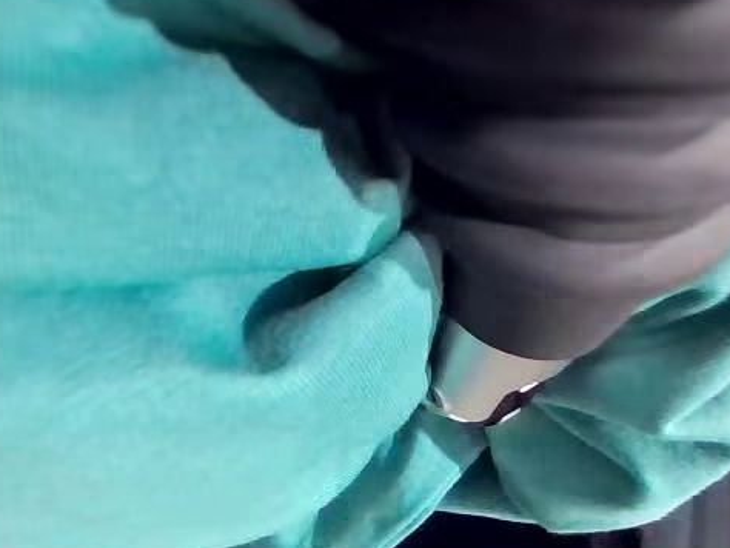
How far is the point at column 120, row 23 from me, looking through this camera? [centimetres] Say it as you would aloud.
Five centimetres

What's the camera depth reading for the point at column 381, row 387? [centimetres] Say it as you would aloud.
Seven centimetres

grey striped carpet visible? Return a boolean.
False

